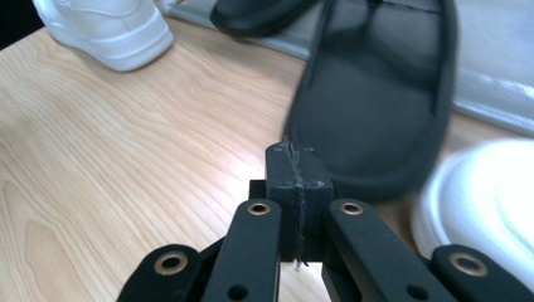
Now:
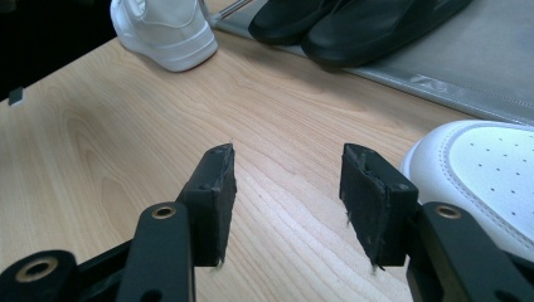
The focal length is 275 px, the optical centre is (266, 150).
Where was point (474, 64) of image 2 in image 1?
[476, 59]
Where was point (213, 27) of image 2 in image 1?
[166, 14]
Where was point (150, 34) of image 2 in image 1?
[83, 25]
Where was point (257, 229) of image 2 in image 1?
hidden
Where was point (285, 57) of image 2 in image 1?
[256, 51]
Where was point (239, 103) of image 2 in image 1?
[205, 112]
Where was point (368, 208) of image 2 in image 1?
on the gripper
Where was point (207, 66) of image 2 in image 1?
[161, 63]
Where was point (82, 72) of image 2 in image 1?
out of view
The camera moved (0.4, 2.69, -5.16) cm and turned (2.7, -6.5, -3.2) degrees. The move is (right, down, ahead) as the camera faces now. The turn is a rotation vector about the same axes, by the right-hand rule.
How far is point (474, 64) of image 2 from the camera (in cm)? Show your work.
Same point in image 1: (476, 59)
Lens distortion: small
Corrected for the turn = (476, 59) rotated by (-2.7, 6.5, 3.2) degrees = (532, 78)
Parallax in x = 532 - 474 = 58 px
Pixels from centre = 532 - 266 = 266 px
Depth = (focal length * move right - pixels from centre * move ahead) / parallax = (275 * 0.4 - 266 * (-5.16)) / 58 = (110 - (-1372.56)) / 58 = 1482.56 / 58 = 25.6 cm
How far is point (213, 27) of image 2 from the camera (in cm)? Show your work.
Same point in image 1: (166, 14)
Lens distortion: small
Corrected for the turn = (166, 14) rotated by (-2.7, 6.5, 3.2) degrees = (209, 30)
Parallax in x = 209 - 213 = -4 px, too small to triangulate
Depth by eye ≈ 43.6 cm
